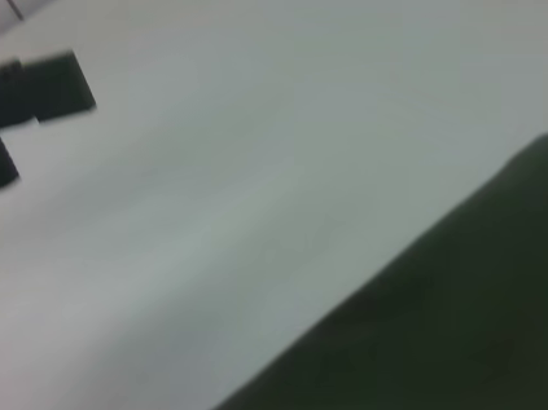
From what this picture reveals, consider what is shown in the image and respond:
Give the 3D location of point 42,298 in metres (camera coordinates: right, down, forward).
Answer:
(-0.120, 0.049, 0.412)

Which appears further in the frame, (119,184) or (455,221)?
(119,184)

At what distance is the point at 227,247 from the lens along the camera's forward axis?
1.268 ft

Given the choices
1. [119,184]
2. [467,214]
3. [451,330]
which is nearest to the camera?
[451,330]

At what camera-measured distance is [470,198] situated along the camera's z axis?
0.35 m

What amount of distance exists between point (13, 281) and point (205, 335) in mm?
141

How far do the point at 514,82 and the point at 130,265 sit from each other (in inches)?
8.56

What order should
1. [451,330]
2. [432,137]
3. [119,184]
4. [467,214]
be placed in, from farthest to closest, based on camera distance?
[119,184] > [432,137] > [467,214] > [451,330]

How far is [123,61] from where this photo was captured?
58.7cm

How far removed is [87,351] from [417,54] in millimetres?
243

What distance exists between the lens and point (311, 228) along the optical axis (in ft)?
1.23

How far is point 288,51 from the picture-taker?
509 mm

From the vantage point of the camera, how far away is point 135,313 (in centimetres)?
37.5

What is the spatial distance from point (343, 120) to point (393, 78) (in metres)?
0.04

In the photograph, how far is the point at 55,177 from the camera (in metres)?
0.50

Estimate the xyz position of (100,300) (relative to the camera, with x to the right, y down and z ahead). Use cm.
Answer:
(-8.6, 4.8, 39.3)

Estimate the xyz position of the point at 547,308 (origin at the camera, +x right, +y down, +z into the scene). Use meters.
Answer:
(0.103, 0.039, 0.291)

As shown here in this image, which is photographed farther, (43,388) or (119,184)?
(119,184)

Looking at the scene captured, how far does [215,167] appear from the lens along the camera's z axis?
442mm

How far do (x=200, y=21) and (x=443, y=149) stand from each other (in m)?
0.27

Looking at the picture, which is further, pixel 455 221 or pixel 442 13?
pixel 442 13

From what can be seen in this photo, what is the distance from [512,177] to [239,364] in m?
0.15

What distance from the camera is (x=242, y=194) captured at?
41.4 centimetres
